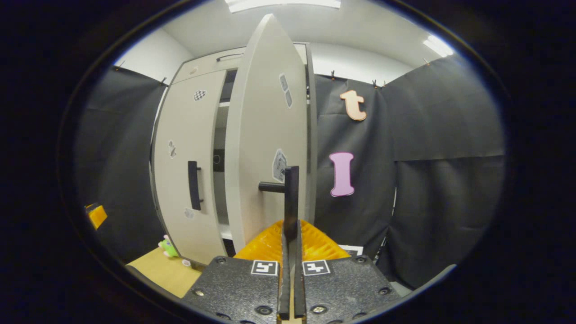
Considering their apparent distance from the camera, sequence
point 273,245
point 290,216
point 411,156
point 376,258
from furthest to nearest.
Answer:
point 376,258, point 411,156, point 290,216, point 273,245

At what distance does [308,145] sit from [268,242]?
0.267 meters

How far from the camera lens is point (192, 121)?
33.3 cm

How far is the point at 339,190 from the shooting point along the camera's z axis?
869 millimetres

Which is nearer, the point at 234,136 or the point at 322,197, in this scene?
the point at 234,136

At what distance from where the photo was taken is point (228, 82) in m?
0.416

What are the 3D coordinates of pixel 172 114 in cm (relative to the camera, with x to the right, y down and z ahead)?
(-38.4, -19.2, 32.8)

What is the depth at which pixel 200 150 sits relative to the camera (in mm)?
336

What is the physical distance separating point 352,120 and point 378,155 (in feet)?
1.075

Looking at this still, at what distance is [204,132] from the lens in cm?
33.5

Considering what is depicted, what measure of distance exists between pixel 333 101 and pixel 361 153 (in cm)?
45.7

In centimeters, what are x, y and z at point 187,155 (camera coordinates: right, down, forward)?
(-28.8, -3.1, 33.6)

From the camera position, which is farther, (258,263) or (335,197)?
(335,197)

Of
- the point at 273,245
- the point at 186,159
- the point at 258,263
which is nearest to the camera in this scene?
the point at 258,263

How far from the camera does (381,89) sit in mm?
853

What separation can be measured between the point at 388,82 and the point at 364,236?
58.77 inches

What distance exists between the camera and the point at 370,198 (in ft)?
2.824

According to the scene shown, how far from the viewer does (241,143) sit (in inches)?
4.30

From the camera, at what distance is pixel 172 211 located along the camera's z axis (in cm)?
34.3

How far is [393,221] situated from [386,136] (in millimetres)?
735

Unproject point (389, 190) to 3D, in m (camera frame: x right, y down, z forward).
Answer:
(0.724, 0.205, 0.844)

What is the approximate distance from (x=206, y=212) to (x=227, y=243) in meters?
0.155

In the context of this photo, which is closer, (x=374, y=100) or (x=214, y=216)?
(x=214, y=216)
